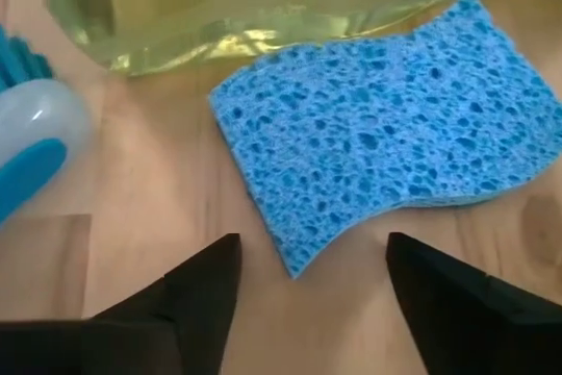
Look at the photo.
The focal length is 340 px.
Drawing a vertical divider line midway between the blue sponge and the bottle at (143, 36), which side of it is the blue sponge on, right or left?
Right.
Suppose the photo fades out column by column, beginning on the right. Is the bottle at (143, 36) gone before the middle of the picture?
No.
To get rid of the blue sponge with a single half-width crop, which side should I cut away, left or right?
Right.
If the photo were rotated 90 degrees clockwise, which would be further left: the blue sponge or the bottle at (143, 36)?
The blue sponge.
